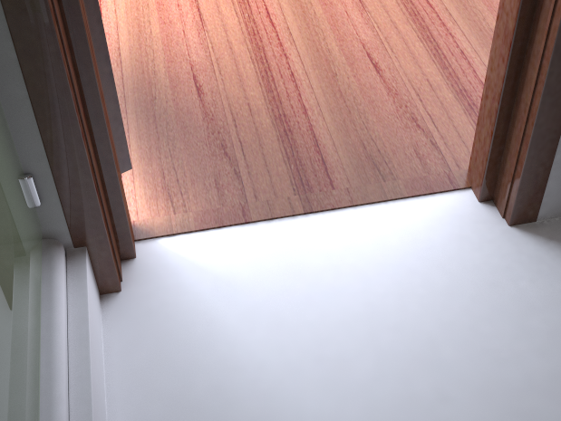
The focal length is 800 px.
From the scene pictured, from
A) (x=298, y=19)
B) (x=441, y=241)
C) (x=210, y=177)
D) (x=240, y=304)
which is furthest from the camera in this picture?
(x=298, y=19)

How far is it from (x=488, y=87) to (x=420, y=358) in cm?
51

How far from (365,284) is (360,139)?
410 millimetres

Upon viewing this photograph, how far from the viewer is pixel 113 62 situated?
1981 millimetres

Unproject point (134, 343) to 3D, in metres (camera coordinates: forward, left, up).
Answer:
(1.38, 0.25, -0.23)

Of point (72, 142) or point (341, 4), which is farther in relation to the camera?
point (341, 4)

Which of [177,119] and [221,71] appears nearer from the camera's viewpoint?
[177,119]

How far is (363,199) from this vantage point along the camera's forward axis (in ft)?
5.30

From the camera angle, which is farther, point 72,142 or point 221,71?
point 221,71

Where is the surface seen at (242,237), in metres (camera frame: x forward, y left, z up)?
(1.56, 0.07, -0.05)

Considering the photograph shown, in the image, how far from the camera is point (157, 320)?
4.64ft

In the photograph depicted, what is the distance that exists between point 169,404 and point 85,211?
0.34m

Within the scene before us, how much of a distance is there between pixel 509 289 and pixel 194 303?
570 millimetres

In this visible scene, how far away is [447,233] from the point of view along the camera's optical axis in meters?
1.55

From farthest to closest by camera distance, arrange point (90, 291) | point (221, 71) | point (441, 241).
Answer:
point (221, 71) > point (441, 241) > point (90, 291)

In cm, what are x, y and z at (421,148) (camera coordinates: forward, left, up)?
(173, -31, 13)

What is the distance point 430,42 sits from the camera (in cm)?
202

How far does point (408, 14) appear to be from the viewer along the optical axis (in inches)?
83.3

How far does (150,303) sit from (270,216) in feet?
0.98

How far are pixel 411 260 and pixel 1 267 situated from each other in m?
0.78

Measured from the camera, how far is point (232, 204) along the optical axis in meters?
1.62

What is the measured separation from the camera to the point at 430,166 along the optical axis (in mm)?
1684

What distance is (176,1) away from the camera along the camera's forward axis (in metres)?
2.19
